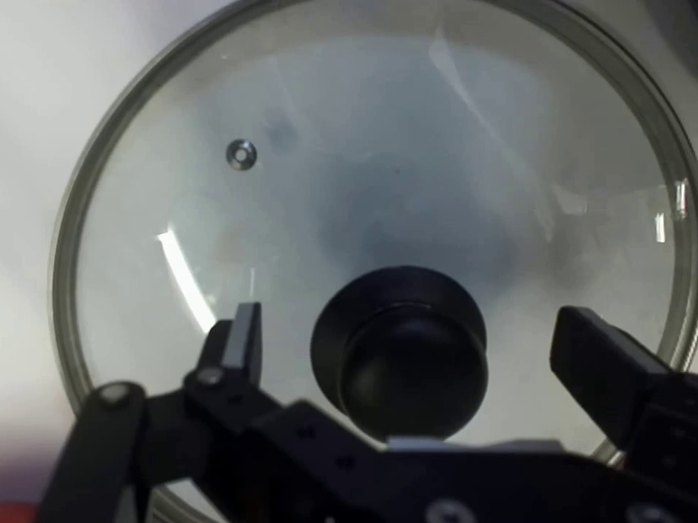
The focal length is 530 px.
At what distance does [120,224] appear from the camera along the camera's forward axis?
192mm

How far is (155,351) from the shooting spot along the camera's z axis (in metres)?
0.21

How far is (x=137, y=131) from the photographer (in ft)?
0.60

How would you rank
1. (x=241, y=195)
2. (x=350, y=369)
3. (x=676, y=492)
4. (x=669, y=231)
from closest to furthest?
(x=676, y=492) → (x=350, y=369) → (x=241, y=195) → (x=669, y=231)

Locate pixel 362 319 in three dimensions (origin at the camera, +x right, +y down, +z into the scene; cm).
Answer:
(0.4, 1.9, 17.6)

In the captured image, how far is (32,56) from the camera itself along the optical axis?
17.2 cm

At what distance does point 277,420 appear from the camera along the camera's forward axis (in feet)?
0.31

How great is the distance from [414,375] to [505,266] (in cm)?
7.2

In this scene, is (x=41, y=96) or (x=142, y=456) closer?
(x=142, y=456)

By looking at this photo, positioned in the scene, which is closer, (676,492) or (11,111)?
(676,492)

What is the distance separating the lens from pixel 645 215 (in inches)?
8.69

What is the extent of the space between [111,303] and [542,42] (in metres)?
0.18

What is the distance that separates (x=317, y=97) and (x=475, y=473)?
0.14 metres

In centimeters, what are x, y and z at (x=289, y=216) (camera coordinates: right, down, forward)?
(-2.3, -1.7, 20.0)

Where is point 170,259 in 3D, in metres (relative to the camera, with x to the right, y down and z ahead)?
(-0.068, -0.001, 0.199)

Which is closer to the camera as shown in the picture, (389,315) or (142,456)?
(142,456)

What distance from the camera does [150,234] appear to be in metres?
0.20

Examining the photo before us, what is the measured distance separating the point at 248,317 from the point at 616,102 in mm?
158

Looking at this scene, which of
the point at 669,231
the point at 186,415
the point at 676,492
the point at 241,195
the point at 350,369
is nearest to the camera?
the point at 676,492

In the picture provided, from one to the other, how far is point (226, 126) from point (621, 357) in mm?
141

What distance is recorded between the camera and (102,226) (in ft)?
0.63

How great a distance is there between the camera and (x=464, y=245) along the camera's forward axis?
0.701 ft

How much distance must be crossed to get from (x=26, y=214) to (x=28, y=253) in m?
0.01
